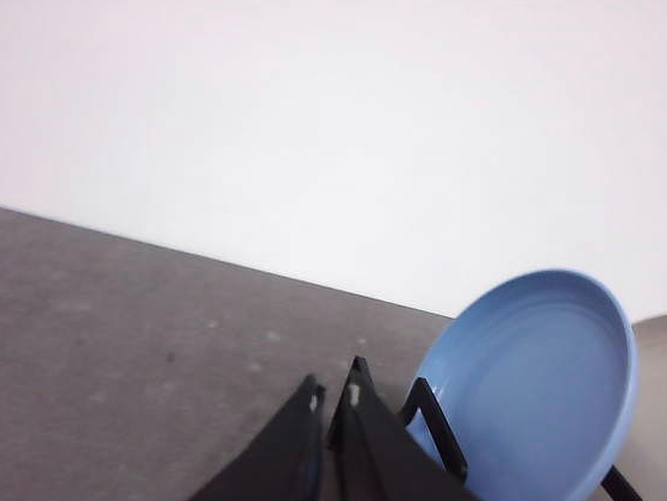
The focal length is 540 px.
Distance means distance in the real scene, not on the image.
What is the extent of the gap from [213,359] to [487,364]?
9.77 inches

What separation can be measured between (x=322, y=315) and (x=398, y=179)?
0.217 meters

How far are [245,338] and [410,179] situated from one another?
0.330m

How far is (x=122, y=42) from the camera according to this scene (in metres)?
0.667

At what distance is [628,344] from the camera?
310 mm

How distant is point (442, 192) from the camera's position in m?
0.758

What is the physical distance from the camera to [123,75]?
680 mm

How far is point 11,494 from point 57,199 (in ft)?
1.655

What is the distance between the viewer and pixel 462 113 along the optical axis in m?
0.723

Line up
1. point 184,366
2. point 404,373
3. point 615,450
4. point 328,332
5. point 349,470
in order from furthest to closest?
1. point 328,332
2. point 404,373
3. point 184,366
4. point 615,450
5. point 349,470

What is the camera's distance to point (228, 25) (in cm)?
66.9

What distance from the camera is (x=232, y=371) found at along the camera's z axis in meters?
0.498

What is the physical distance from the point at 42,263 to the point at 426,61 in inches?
20.34

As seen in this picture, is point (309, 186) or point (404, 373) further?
point (309, 186)

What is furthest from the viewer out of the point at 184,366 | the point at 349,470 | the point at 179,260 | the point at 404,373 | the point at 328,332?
the point at 179,260

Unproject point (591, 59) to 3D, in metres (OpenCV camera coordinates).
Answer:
(0.333, -0.247, 0.708)

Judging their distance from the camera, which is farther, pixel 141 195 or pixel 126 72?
pixel 141 195

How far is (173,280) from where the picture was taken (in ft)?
2.142

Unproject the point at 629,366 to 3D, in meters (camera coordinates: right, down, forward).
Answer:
(0.164, 0.064, 0.300)

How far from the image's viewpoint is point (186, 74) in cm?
68.4

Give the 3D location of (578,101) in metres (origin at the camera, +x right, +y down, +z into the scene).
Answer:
(0.325, -0.197, 0.727)

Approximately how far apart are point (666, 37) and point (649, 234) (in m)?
0.270

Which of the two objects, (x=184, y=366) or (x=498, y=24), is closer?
(x=184, y=366)
